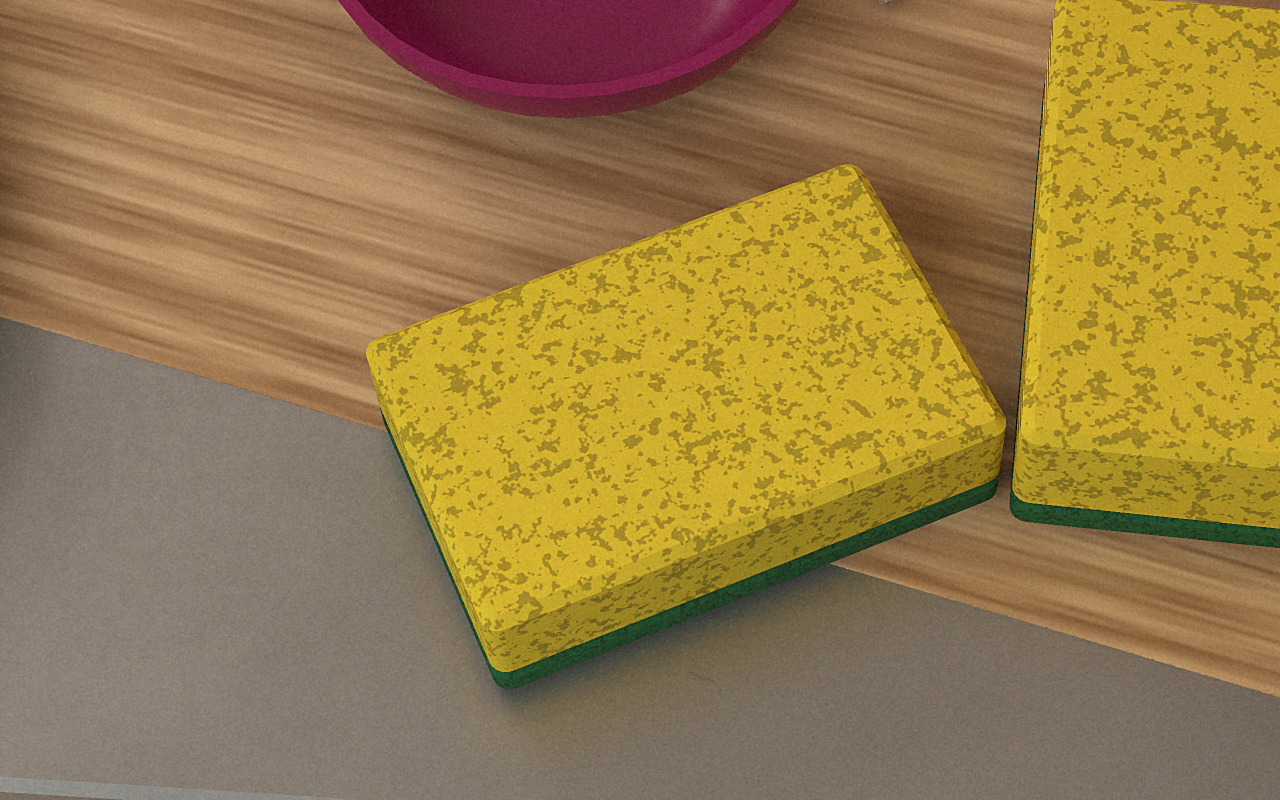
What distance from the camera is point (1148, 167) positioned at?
45.8 centimetres

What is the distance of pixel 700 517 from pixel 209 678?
0.092 meters

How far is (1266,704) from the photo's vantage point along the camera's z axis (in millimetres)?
437

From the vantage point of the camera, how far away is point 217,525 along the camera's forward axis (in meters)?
0.465

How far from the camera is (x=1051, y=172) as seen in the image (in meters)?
0.459

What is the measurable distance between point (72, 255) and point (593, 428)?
12.0cm

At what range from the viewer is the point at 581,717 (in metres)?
0.442

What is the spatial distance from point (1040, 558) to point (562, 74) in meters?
0.137

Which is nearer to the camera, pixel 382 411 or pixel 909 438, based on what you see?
pixel 909 438

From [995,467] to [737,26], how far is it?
110mm

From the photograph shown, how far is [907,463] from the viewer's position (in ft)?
1.430

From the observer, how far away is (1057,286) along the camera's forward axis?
0.446 meters

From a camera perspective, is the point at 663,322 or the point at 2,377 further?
the point at 2,377

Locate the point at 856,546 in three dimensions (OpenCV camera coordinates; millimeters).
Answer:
(38, 26, 452)

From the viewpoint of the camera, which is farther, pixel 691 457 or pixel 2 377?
pixel 2 377

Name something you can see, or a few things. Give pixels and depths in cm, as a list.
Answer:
- sponge (685,422): 44.1 cm

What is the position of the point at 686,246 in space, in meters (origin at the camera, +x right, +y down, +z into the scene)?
(0.008, -0.027, 0.460)

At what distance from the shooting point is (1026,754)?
1.426 feet
